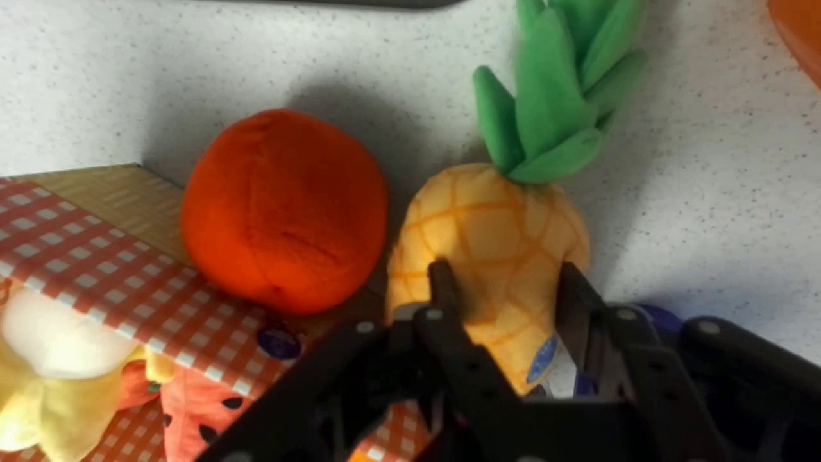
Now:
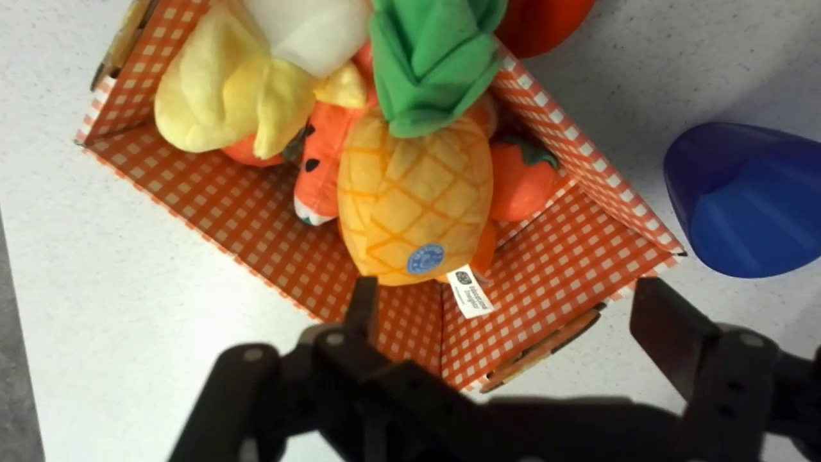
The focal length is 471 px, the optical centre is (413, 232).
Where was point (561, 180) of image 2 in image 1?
hidden
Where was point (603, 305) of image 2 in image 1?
out of view
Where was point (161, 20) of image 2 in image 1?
out of view
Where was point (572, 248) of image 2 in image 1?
out of view
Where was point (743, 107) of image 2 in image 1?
[657, 273]
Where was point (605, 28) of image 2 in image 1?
hidden
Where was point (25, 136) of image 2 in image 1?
out of view
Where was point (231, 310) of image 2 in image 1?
out of view
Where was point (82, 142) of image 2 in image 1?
out of view
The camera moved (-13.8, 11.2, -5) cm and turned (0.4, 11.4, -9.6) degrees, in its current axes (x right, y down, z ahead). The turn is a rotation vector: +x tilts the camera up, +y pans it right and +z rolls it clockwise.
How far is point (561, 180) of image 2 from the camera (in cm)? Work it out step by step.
In image 1: hidden, so can't triangulate
Depth by eye ≈ 31.2 cm
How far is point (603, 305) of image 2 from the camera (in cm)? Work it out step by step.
In image 1: out of view, so can't triangulate
Depth by eye ≈ 25.0 cm
